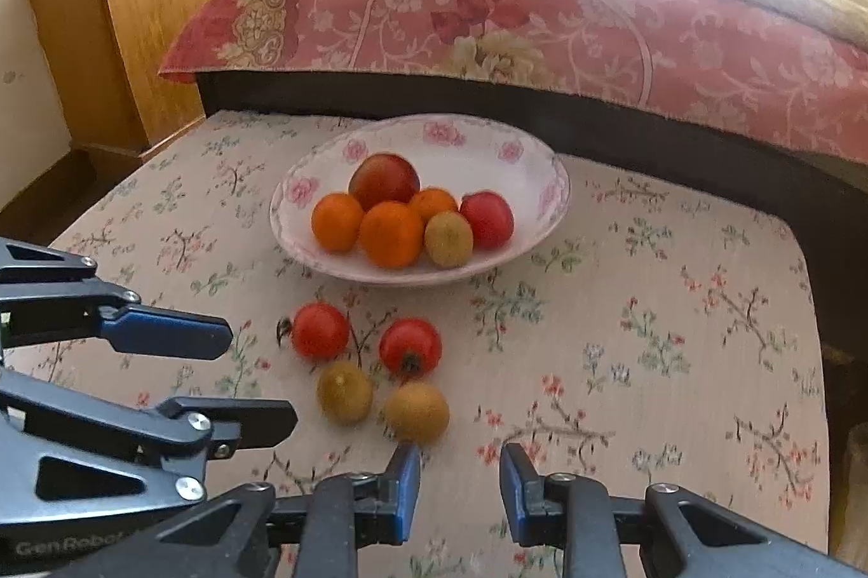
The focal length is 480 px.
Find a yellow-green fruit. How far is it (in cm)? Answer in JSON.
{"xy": [342, 389], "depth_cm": 19.6}
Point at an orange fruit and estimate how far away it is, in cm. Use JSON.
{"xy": [391, 228], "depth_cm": 23.9}
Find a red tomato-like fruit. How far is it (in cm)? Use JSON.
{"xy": [490, 216], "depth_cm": 25.0}
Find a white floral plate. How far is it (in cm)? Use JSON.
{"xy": [459, 153], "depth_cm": 32.3}
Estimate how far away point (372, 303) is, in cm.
25.4
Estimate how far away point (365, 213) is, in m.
0.27
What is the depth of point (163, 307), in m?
0.26
